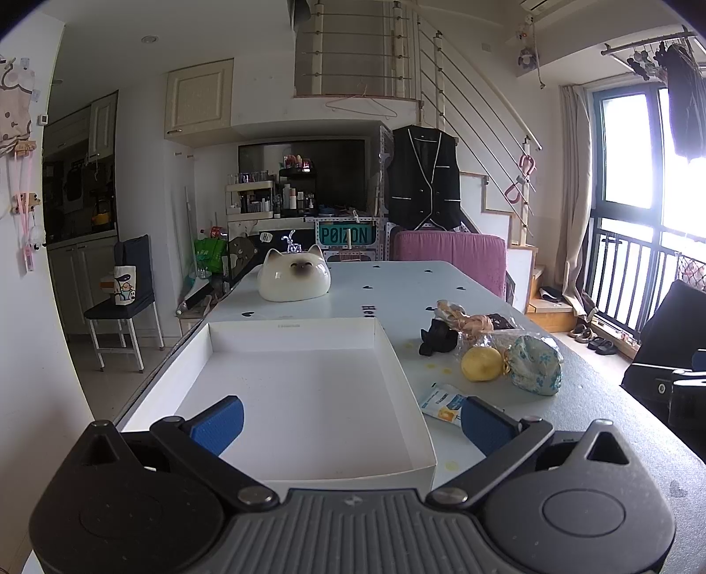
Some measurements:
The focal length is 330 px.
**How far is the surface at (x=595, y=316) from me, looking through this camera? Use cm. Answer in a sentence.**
The distance from the camera to the surface at (x=595, y=316) is 228.9 cm.

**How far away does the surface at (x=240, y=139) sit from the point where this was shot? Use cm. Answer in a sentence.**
The surface at (x=240, y=139) sits 203.9 cm from the camera.

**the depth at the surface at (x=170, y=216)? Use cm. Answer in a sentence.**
Measured from the camera, the surface at (x=170, y=216) is 190.0 cm away.

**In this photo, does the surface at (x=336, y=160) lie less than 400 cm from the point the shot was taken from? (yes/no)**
yes

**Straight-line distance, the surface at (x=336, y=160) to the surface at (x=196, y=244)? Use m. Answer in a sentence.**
The distance of the surface at (x=336, y=160) from the surface at (x=196, y=244) is about 1.228 m.

